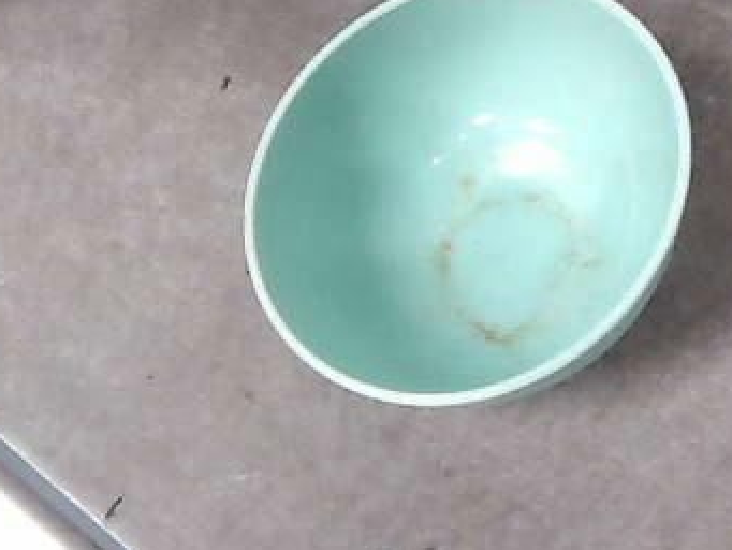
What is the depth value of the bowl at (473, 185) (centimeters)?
Close to 30.5 cm.
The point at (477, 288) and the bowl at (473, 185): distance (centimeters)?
Roughly 3.3 cm in a straight line.
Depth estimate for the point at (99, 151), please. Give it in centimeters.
The point at (99, 151) sits about 37.9 cm away.
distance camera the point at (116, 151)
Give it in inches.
The point at (116, 151) sits about 14.8 in away.
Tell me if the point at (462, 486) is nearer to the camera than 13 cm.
Nope.
